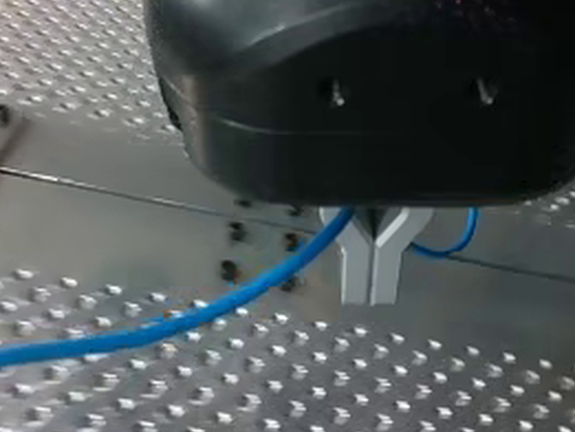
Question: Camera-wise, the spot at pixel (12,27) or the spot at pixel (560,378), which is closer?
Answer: The spot at pixel (560,378)

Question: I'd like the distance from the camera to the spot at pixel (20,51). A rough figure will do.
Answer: 45 centimetres

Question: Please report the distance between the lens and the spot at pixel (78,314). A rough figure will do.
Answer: 30 centimetres

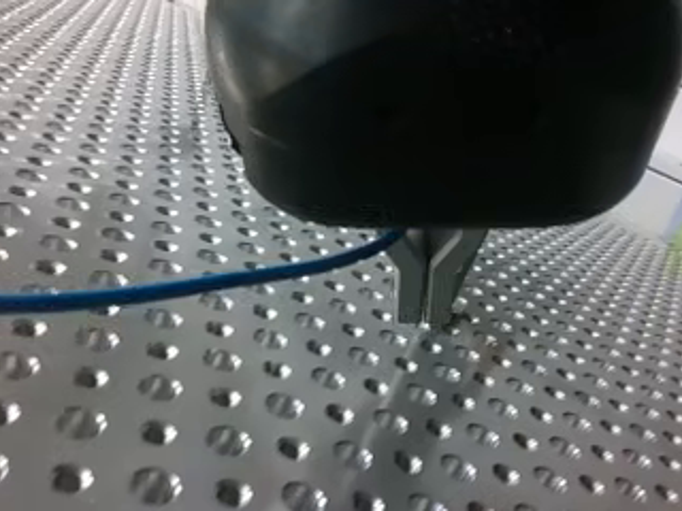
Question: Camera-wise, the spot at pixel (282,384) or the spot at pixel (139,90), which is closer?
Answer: The spot at pixel (282,384)

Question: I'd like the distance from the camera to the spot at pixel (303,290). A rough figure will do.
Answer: 21 centimetres

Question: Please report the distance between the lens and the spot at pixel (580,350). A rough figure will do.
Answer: 26 centimetres

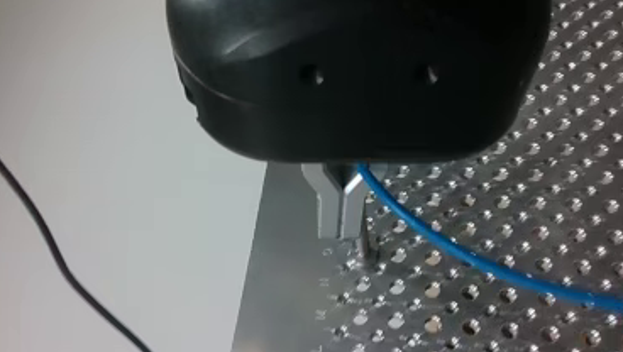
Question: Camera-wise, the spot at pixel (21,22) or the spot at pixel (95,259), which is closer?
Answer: The spot at pixel (95,259)

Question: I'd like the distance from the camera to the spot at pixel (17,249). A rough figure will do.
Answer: 36 centimetres

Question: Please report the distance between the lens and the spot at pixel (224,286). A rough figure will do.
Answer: 32 centimetres

